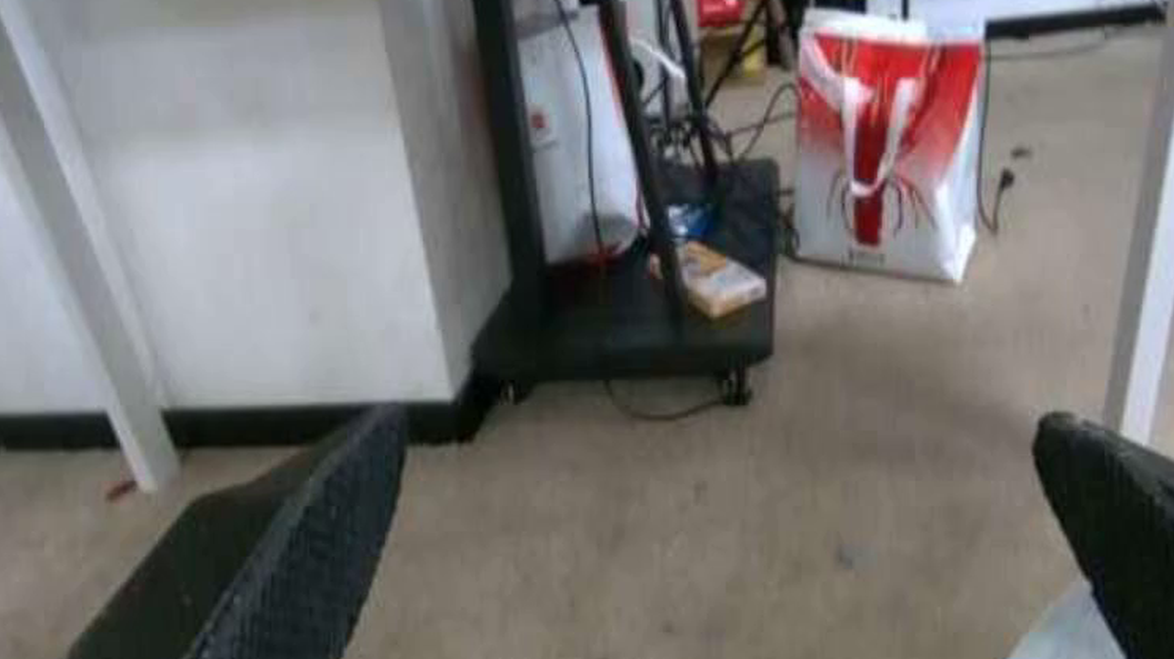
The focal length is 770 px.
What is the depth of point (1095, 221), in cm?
134.9
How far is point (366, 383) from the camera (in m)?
1.017
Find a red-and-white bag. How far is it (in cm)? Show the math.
Location: (889, 134)
Edge pixels: (798, 141), (975, 149)
Span in pixels = sqrt((975 - 798)^2 + (149 - 141)^2) = 177 px
Physical span: about 27.2 cm
Distance from the camera = focal length * physical span / span in pixels = 770 * 27.2 / 177 = 118.3 cm
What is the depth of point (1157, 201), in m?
0.661
